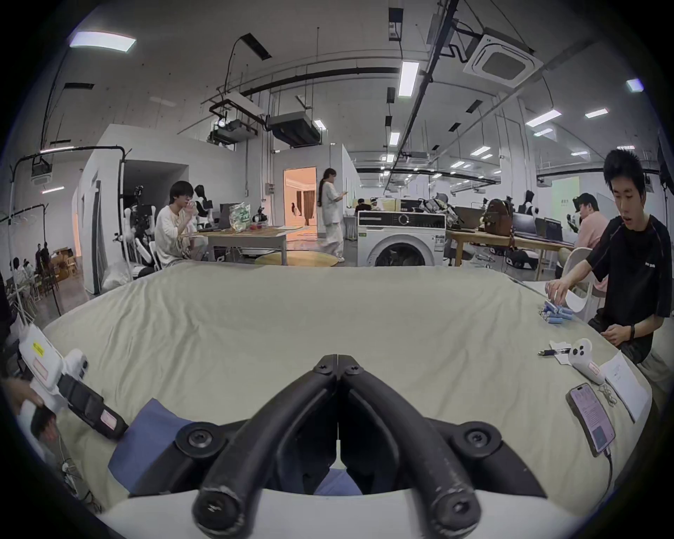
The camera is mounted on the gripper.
When you look at this picture and think about how far things are from the camera, which would you say is nearer, point (300, 135) or point (277, 164)?
(A) point (277, 164) (B) point (300, 135)
B
What's the distance to point (413, 238) from the camera position?
(A) 1.22 m (B) 0.74 m
A
Need depth of point (406, 181) from the camera.
(A) 14.12 m (B) 3.38 m (C) 28.85 m (D) 6.91 m
D
I want to know how far point (291, 162) is from the camera.
(A) 10.04 m (B) 5.79 m (C) 3.34 m (D) 1.93 m
B
Estimate the true distance between point (291, 162) and point (300, 135).
(A) 1.88 m (B) 1.18 m
B
Could you estimate how far point (344, 125) is from the camera?
(A) 12.43 m (B) 23.27 m (C) 6.64 m (D) 3.55 m
C
Taking 1 m as the threshold, is point (483, 297) beyond it from the camera?
(A) Yes (B) No
B
